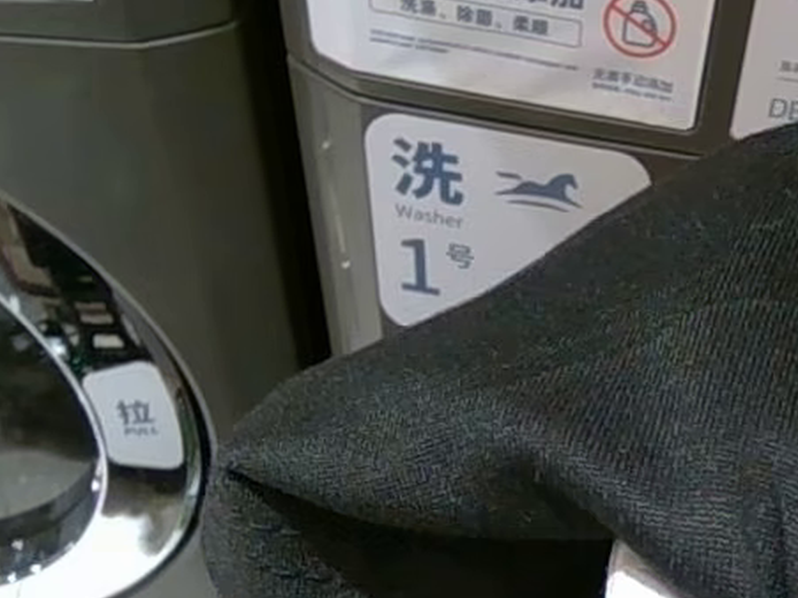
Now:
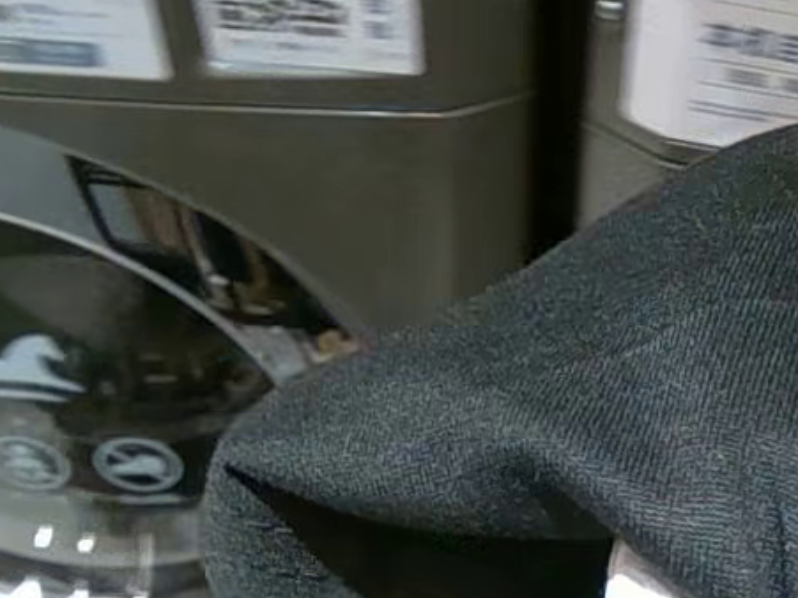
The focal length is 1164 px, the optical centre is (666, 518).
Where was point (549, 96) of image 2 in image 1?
[261, 31]
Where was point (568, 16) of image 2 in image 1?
out of view
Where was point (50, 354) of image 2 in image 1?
out of view
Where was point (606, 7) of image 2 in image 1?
out of view
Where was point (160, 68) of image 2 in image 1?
out of view
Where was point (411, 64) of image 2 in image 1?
out of view
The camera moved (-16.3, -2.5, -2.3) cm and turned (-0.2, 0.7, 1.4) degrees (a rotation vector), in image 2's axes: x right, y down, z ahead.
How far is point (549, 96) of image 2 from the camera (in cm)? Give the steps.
Same point in image 1: (261, 31)
Lens distortion: small
Without the rotation = (261, 31) rotated by (0.2, -0.7, -1.4) degrees = (232, 34)
Disparity in x = 232 - 549 = -317 px
Pixels from centre = 232 - 666 = -434 px
Depth = (focal length * move right - pixels from centre * move ahead) / disparity = (1164 * (-16.3) - (-434) * (-2.3)) / (-317) = (-18973.2 - 998.2) / (-317) = -19971.4 / (-317) = 63.0 cm
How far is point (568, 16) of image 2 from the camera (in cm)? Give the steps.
Same point in image 1: out of view, so can't triangulate
Depth by eye ≈ 58.9 cm
